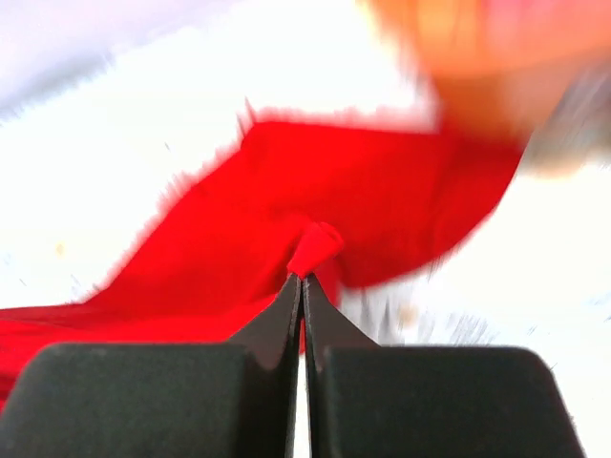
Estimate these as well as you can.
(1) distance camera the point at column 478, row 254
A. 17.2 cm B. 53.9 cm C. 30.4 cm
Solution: C.
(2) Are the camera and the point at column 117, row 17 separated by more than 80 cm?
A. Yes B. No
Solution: B.
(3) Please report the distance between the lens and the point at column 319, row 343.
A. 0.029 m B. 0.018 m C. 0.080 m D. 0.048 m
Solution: C.
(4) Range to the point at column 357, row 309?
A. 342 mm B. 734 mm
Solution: A.
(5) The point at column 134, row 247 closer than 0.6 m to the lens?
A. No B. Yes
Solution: B.
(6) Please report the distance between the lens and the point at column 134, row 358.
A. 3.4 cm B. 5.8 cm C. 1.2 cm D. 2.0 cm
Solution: A.
